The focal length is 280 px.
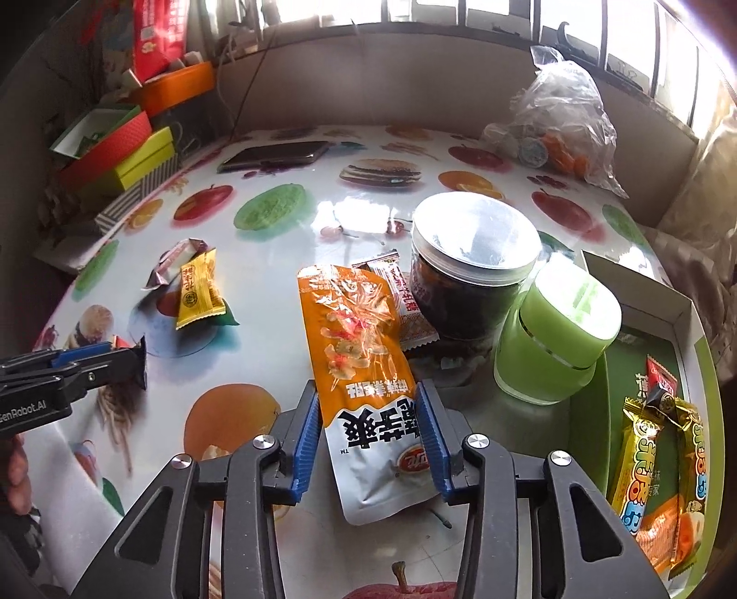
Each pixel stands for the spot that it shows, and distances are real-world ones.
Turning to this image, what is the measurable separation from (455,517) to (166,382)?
187 millimetres

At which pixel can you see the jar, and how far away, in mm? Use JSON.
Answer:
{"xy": [469, 277], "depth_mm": 123}

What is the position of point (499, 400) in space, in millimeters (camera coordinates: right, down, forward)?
(72, 47, 137)

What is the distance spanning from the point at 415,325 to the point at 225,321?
0.12 m

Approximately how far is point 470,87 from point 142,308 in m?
0.58

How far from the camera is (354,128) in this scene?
436mm

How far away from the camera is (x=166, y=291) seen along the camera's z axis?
20.1cm

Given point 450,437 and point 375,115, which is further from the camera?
point 375,115

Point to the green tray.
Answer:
[705, 414]

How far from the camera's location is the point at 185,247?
0.700 ft

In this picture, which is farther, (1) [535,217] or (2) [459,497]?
(1) [535,217]

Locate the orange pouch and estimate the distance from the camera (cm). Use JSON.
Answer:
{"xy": [355, 341], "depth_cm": 12.4}

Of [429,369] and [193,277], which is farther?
[193,277]

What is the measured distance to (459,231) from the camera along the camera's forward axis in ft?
0.43

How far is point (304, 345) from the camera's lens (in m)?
0.17

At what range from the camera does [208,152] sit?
445 mm

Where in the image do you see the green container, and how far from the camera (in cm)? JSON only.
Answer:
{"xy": [557, 337], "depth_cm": 9.5}

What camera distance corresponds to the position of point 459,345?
0.16 metres

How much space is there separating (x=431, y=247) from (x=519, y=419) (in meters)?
0.10

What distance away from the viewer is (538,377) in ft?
0.37

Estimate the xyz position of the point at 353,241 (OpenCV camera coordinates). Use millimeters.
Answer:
(-10, -57, 221)
